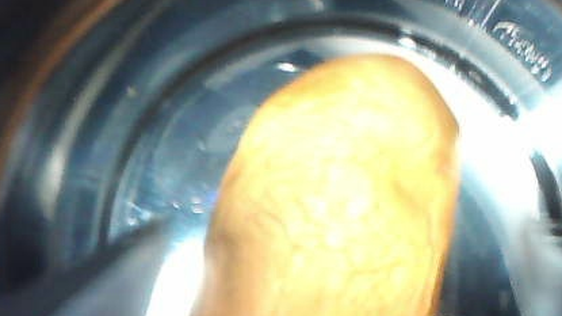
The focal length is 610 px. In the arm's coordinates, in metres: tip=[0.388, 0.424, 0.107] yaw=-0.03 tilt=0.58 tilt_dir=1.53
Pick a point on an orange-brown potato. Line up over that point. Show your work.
Orange-brown potato: at (336, 210)
Going straight down, the gripper lands at: (346, 231)
Error right in the picture: about -0.003 m
Error up in the picture: about 0.003 m
Picture right, in the arm's axes = (cos(yaw), sin(yaw)) = (cos(-0.03), sin(-0.03)) = (1.000, -0.030)
Picture up, in the arm's axes = (-sin(yaw), cos(yaw)) = (0.030, 1.000)
Move = error right * picture right + error up * picture up = -0.003 * (1.000, -0.030) + 0.003 * (0.030, 1.000) = (-0.003, 0.003) m
New position = tip + move = (0.388, 0.424) + (-0.003, 0.003) = (0.385, 0.427) m
Length of the move = sqrt((-0.003)^2 + 0.003^2) = 0.004 m
Lined up before moving (within 0.02 m)? 0.004 < 0.02, so yes
